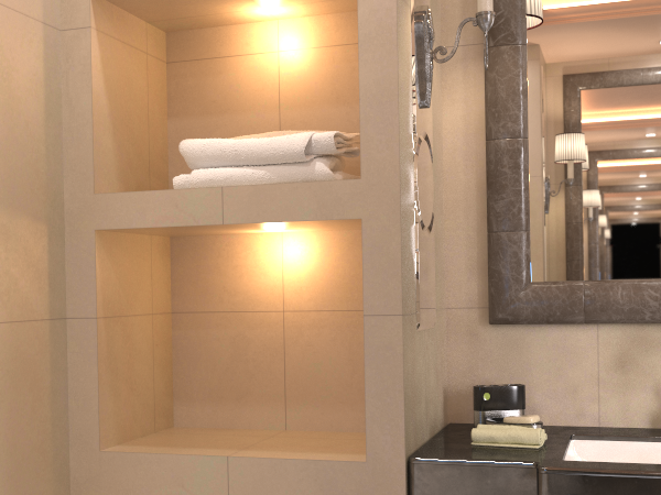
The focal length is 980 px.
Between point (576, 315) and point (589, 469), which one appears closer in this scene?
point (589, 469)

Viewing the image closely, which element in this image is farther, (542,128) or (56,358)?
(542,128)

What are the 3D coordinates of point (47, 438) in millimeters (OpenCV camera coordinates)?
(-605, 409, 2054)

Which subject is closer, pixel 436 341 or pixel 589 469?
pixel 589 469

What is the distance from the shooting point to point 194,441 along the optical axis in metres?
2.23

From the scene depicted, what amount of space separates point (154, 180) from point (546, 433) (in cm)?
111

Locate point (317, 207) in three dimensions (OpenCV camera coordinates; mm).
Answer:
(-26, -81, 1988)

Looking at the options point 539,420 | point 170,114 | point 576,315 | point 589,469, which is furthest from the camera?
point 170,114

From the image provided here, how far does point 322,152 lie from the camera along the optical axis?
2043 millimetres

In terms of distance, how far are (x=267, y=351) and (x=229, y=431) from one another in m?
0.22

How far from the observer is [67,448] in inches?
83.7

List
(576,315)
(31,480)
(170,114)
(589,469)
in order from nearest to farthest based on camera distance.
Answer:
(589,469) → (31,480) → (576,315) → (170,114)

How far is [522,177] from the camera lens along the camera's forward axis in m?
2.33

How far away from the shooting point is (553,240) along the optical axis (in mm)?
2323

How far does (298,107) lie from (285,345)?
59cm

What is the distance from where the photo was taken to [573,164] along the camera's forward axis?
232 cm

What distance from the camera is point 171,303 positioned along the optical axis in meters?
2.48

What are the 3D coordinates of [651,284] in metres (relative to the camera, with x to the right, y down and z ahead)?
(0.73, 0.08, 2.24)

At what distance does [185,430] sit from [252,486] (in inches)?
17.5

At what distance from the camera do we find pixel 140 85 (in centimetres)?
237

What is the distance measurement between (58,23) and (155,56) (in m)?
0.33

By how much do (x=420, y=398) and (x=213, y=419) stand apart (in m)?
0.62

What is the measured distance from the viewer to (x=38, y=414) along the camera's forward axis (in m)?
2.02
